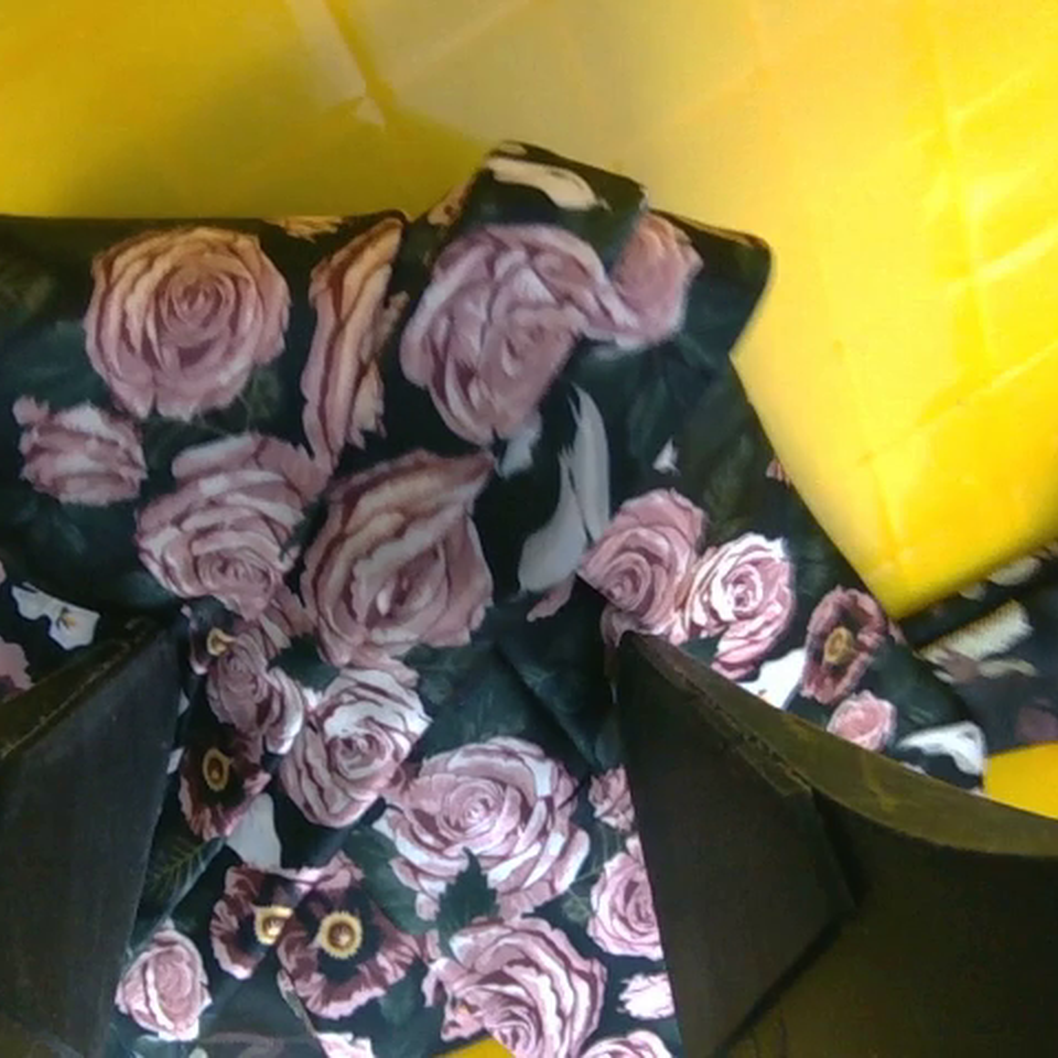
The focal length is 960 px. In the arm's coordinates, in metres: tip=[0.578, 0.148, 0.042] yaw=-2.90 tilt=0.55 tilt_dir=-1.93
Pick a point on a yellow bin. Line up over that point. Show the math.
Yellow bin: at (1030, 175)
Spot straight below the gripper: (393, 648)
Gap right in the image ~ 0.115 m
Gap up in the image ~ 0.067 m
Image right, in the arm's axes = (cos(yaw), sin(yaw)) = (cos(-2.90), sin(-2.90)) = (-0.971, -0.239)
Image up, in the arm's axes = (-sin(yaw), cos(yaw)) = (0.239, -0.971)
Move = gap right * image right + gap up * image up = 0.115 * (-0.971, -0.239) + 0.067 * (0.239, -0.971) = (-0.096, -0.093) m
Goal = tip + move = (0.578, 0.148) + (-0.096, -0.093) = (0.482, 0.055) m
Distance to move = sqrt((-0.096)**2 + (-0.093)**2) = 0.134 m
Lined up already (within 0.02 m)? 0.134 >= 0.02, so no
